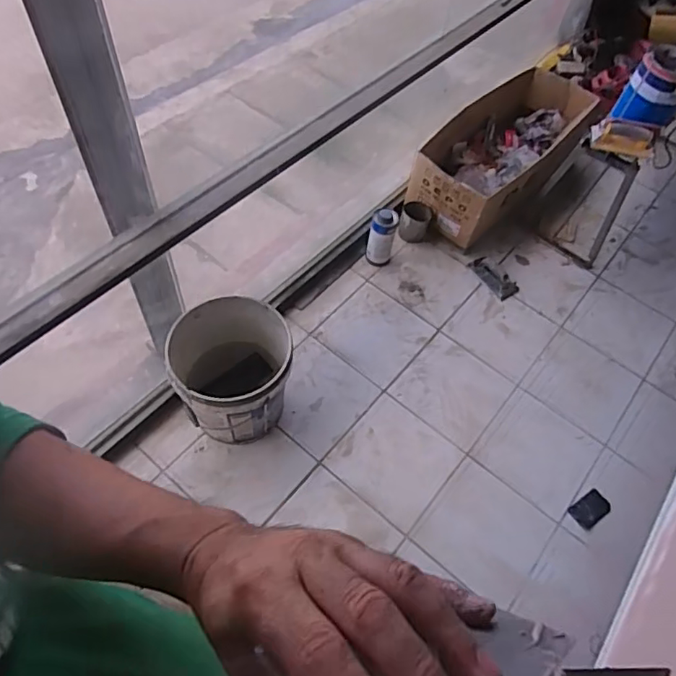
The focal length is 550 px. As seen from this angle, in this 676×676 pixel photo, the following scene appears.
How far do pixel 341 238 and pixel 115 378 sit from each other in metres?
0.886

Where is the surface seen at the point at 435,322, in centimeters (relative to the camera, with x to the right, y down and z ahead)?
(33.6, -5.3, 187.7)

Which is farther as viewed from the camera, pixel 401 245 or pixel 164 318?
pixel 401 245

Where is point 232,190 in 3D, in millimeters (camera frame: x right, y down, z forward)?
(-239, -334, 1237)

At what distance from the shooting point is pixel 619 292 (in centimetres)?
202.5

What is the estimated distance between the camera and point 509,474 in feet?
5.212

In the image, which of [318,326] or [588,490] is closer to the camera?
[588,490]

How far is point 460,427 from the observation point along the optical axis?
1.659 m

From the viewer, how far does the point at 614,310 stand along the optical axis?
1978 mm

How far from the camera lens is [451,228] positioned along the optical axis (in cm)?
199.2

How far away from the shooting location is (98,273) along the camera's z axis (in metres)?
1.098

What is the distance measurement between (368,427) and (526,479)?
478 mm

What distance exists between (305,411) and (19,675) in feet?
4.591

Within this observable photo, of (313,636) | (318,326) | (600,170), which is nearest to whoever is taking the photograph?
(313,636)

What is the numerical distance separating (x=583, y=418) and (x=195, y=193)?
1.329 m

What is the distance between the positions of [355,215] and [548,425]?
104.3 cm

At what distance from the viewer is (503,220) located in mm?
2212

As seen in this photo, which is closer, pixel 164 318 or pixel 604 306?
pixel 164 318

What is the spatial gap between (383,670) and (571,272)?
6.762 ft

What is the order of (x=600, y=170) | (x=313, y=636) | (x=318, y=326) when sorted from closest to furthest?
(x=313, y=636), (x=318, y=326), (x=600, y=170)

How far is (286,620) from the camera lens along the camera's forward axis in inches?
8.75

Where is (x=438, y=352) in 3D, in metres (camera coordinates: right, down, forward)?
(0.332, 0.049, 1.814)

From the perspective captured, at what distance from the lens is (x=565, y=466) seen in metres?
1.626
